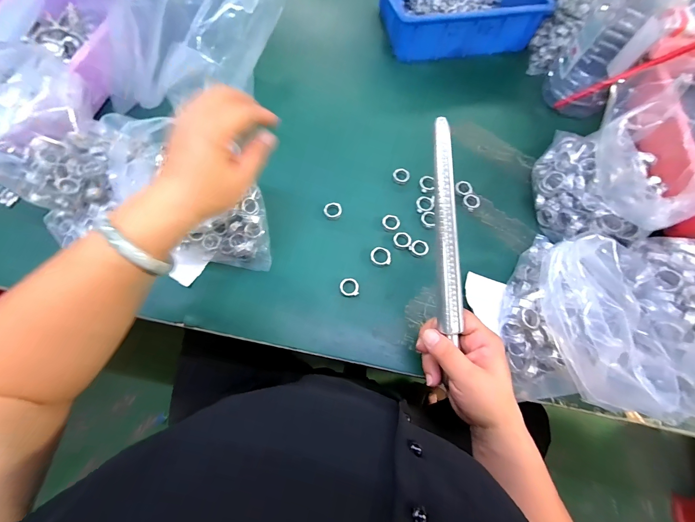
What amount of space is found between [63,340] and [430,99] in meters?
0.532

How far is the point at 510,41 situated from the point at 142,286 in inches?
24.41

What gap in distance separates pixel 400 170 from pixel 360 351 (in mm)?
243

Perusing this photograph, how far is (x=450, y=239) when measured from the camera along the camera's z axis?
25.8cm

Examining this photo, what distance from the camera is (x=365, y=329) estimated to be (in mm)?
345

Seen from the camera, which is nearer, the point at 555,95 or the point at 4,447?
the point at 4,447

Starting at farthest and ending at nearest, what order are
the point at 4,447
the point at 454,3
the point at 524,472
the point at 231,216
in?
the point at 454,3 → the point at 231,216 → the point at 524,472 → the point at 4,447

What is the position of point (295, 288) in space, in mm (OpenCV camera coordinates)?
(-61, 32, 355)

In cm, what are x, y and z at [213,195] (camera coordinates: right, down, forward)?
(-10.9, -5.3, 25.0)

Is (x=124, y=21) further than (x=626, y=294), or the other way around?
(x=124, y=21)

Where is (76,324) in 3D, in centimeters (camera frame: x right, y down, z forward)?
(-21.0, 5.0, 23.8)

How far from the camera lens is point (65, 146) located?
35.5 centimetres

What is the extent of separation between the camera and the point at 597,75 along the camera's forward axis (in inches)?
17.73

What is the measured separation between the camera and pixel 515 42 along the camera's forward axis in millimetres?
494

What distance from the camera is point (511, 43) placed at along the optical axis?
0.495 metres

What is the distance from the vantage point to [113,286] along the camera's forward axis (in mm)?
253

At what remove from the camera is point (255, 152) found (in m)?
0.266

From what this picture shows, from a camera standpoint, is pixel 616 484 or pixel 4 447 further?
pixel 616 484

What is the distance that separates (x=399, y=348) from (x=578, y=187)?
0.285 meters

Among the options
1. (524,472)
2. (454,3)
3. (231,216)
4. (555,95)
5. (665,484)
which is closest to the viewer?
(524,472)

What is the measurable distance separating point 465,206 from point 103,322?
40.4cm

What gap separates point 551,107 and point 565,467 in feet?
3.530

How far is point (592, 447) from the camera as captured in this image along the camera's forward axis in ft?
3.086
